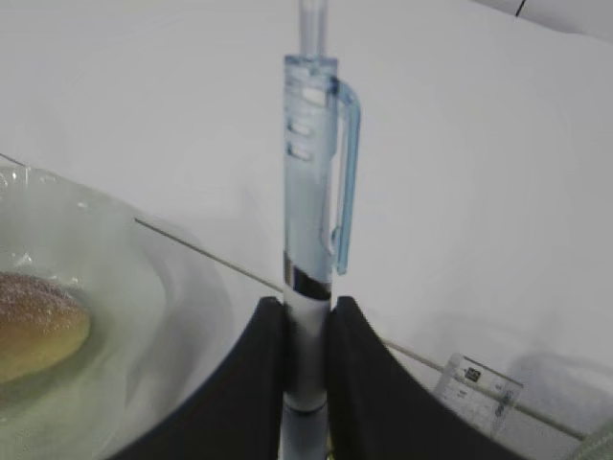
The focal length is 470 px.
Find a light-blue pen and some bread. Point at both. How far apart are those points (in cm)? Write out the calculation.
Light-blue pen: pixel (313, 231), depth ≈ 10.2 cm
Bread: pixel (34, 327), depth ≈ 25.8 cm
Offset across the image ≈ 16.1 cm
Depth offset = 25.8 - 10.2 = 15.6 cm
Straight-line distance = √(offset across the image² + depth offset²) = √(16.1² + 15.6²) = 22.4 cm
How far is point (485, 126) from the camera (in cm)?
51.8
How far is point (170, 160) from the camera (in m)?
0.42
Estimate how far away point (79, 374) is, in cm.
29.2
